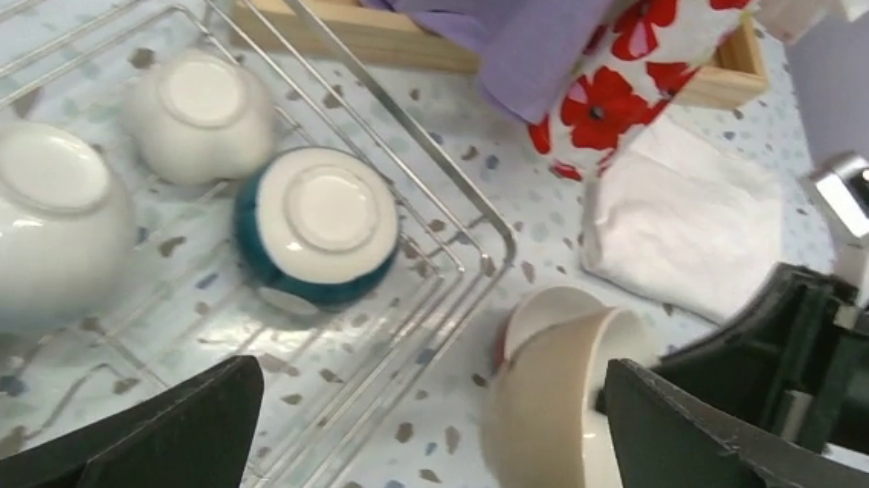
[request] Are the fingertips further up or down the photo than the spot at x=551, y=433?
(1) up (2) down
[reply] (1)
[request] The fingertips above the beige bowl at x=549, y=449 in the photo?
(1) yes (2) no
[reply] (1)
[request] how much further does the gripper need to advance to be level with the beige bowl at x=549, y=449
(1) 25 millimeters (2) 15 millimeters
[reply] (1)
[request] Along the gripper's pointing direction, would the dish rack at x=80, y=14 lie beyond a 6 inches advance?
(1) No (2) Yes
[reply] (2)
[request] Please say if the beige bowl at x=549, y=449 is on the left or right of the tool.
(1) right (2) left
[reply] (1)
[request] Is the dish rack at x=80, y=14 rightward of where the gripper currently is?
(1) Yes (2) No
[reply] (2)
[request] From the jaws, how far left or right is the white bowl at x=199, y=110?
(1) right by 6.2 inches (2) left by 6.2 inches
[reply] (2)
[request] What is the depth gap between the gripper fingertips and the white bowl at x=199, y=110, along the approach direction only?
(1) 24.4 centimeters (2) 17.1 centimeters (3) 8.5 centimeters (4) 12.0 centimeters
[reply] (1)
